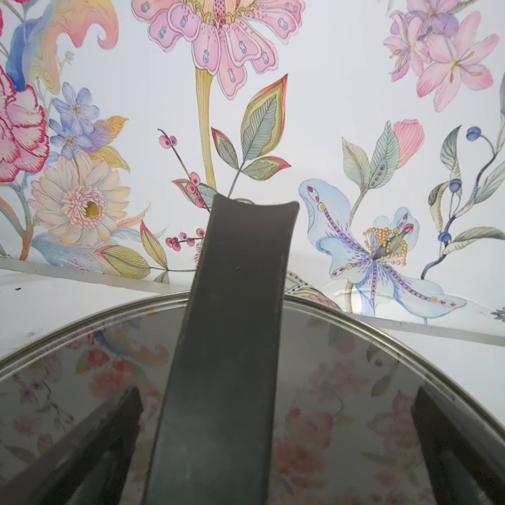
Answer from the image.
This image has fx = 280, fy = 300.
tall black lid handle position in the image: (231, 328)
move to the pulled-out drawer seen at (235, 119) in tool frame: Can't see any pulled-out drawer
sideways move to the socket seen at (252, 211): No socket in this image
